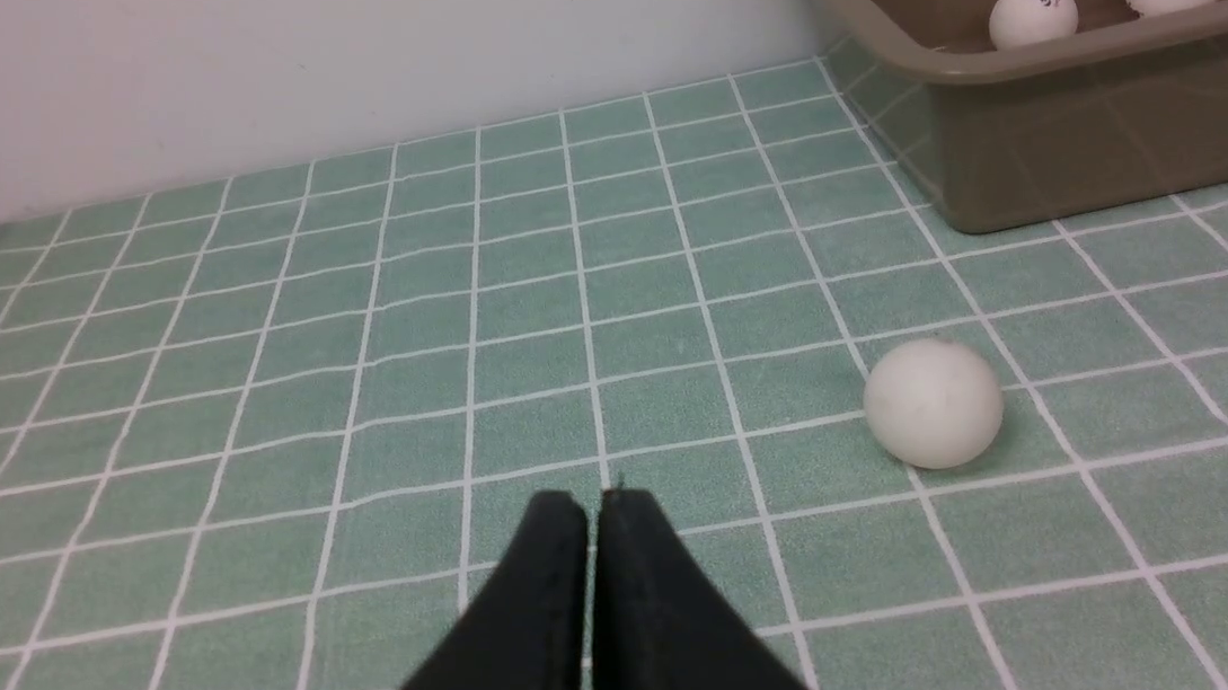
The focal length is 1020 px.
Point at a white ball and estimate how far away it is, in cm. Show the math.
Pixel: (931, 387)
Endpoints: (933, 338), (933, 468)
Apparent span = 468 − 338 = 130 px
Real span ≈ 3.9 cm
Distance = focal length × real span ÷ apparent span = 1020 × 3.9 ÷ 130 = 30.6 cm
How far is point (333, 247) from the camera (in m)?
0.484
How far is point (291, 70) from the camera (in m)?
0.533
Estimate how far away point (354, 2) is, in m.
0.515
